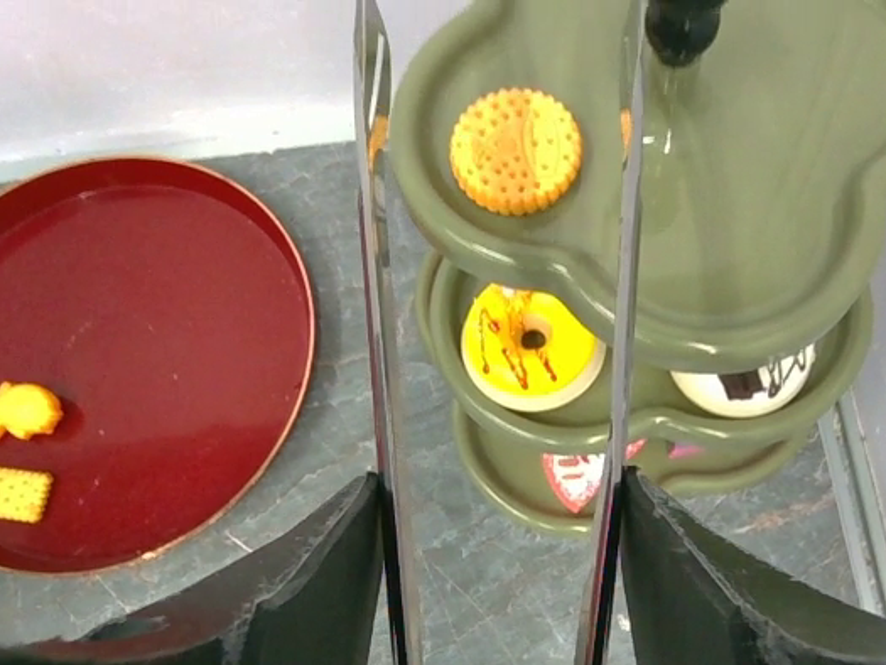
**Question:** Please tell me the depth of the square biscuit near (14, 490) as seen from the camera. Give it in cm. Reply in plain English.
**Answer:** The depth of the square biscuit near (14, 490) is 48 centimeters.

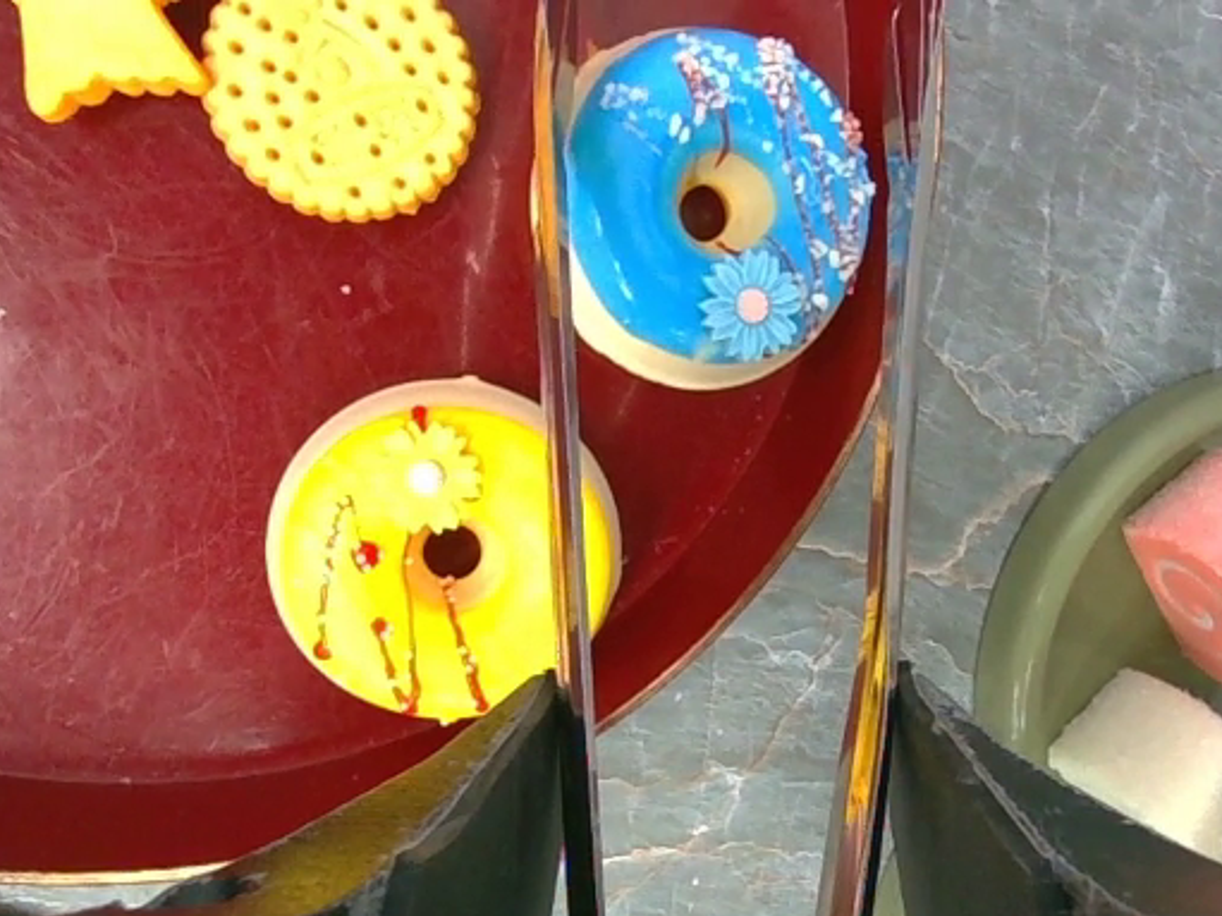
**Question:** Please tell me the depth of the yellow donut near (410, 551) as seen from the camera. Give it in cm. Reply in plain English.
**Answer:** The depth of the yellow donut near (410, 551) is 20 centimeters.

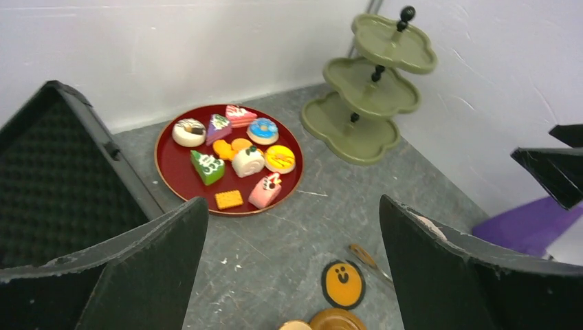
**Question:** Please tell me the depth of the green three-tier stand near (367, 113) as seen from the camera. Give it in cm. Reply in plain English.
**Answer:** The depth of the green three-tier stand near (367, 113) is 63 centimeters.

